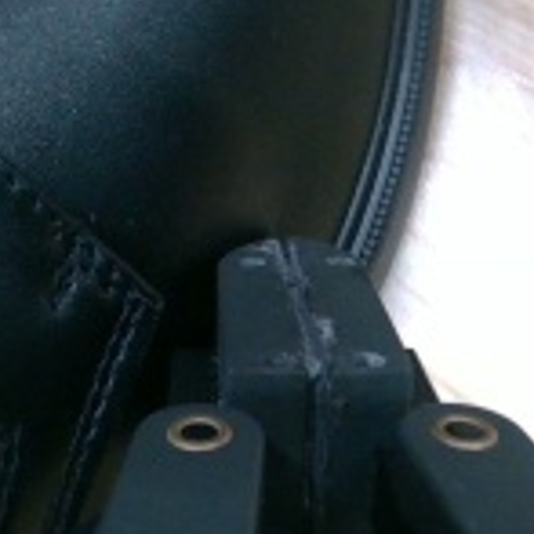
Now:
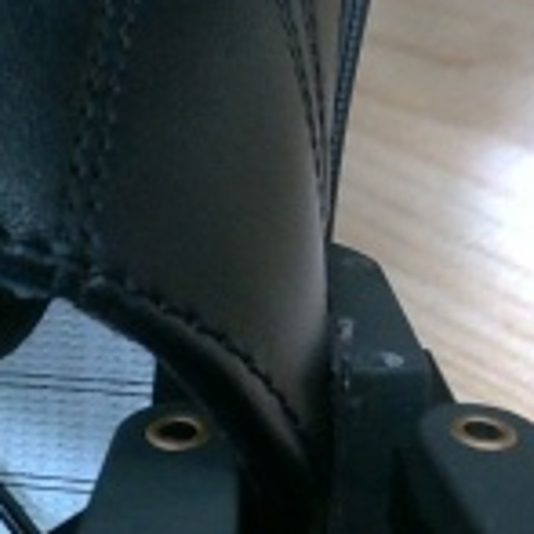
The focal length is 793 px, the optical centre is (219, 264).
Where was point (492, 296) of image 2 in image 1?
hidden
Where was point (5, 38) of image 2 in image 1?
moved
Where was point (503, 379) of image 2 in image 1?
out of view
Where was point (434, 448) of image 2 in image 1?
on the gripper
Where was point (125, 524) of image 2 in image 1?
on the gripper
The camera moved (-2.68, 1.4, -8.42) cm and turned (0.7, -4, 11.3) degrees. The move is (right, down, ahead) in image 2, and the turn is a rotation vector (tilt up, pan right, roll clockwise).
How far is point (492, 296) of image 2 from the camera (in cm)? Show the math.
In image 1: hidden, so can't triangulate
Depth ≈ 20.5 cm
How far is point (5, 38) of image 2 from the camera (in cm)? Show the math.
In image 1: it moved, so can't triangulate
Depth ≈ 5.5 cm
